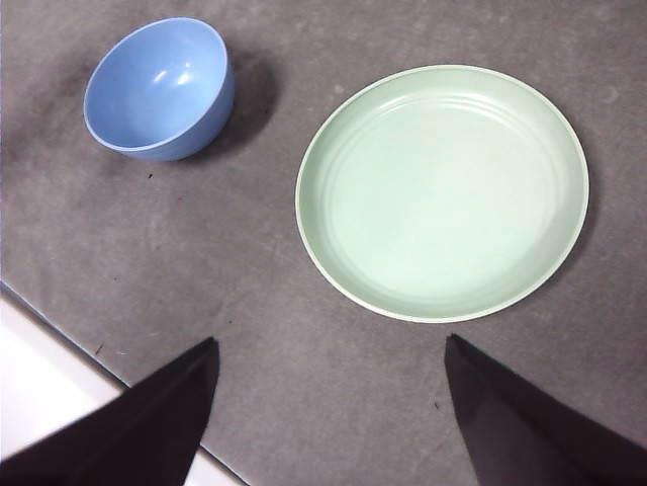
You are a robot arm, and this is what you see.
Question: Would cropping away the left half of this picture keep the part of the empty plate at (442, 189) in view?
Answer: yes

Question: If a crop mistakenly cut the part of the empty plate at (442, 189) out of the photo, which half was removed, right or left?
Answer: right

